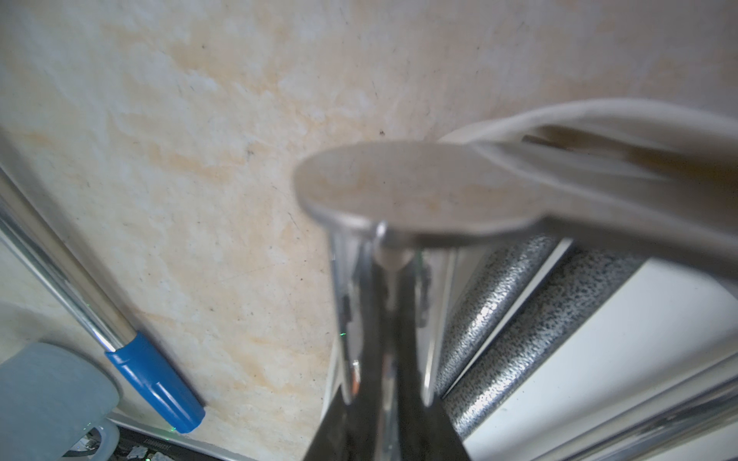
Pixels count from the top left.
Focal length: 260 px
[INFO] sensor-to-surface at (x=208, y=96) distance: 13.0 cm
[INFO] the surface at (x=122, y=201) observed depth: 16.9 cm
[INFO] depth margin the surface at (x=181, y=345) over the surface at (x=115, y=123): 8.8 cm
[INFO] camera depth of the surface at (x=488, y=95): 11.0 cm
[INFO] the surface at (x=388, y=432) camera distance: 6.4 cm
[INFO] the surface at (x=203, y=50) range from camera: 12.1 cm
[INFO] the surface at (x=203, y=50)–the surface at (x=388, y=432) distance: 16.4 cm
